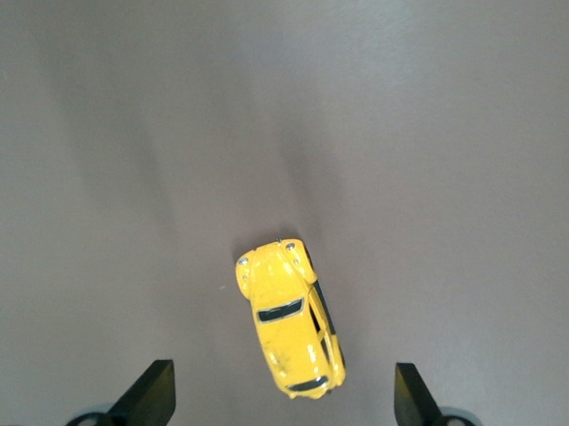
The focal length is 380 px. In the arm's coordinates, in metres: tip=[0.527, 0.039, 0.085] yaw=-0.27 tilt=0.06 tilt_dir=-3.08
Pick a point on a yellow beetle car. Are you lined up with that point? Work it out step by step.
Yellow beetle car: pixel (289, 316)
Spot straight below the gripper: (298, 325)
Error right in the picture: about -0.005 m
Error up in the picture: about 0.006 m
Picture right, in the arm's axes = (cos(yaw), sin(yaw)) = (cos(-0.27), sin(-0.27)) = (0.964, -0.267)
Picture up, in the arm's axes = (-sin(yaw), cos(yaw)) = (0.267, 0.964)
Move = error right * picture right + error up * picture up = -0.005 * (0.964, -0.267) + 0.006 * (0.267, 0.964) = (-0.003, 0.007) m
New position = tip + move = (0.527, 0.039) + (-0.003, 0.007) = (0.524, 0.046) m
Length of the move = sqrt((-0.003)^2 + 0.007^2) = 0.008 m
Lined up (within 0.02 m)? 0.008 < 0.02, so yes
